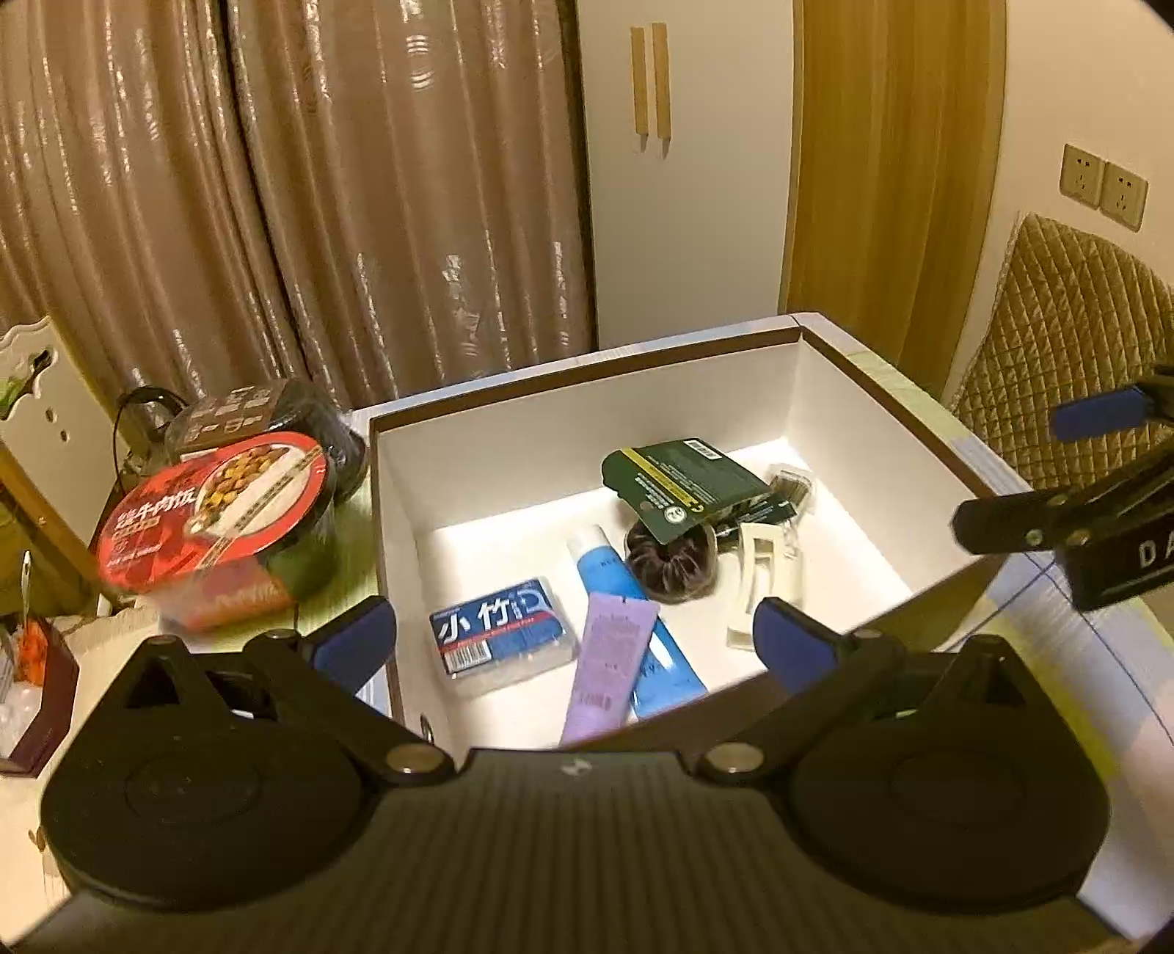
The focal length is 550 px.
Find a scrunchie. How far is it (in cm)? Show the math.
Location: (672, 562)
Endpoints: (625, 561), (718, 566)
Apparent size = sqrt((718 - 625)^2 + (566 - 561)^2) = 93 px
Physical size: about 6.1 cm
Depth = focal length * physical size / apparent size = 550 * 6.1 / 93 = 36.1 cm
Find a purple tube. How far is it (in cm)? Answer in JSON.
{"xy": [610, 665], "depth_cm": 29.7}
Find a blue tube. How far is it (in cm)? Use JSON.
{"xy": [663, 674], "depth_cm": 29.4}
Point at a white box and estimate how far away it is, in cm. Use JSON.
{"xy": [580, 434], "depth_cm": 40.0}
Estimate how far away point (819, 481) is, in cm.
43.3
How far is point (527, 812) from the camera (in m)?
0.051
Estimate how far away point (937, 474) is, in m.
0.296
